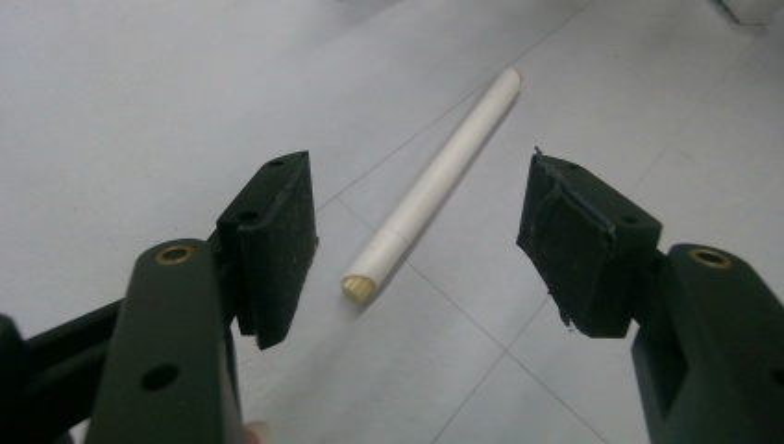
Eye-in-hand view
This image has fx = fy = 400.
> How wide is the white paper tube, so I know how far to open the claw? Use a full sentence.
From the image, the width of the white paper tube is estimated at 0.6 inches.
> please estimate depth for the white paper tube
Use a full sentence.
The white paper tube has a depth from the camera of 6.7 inches.
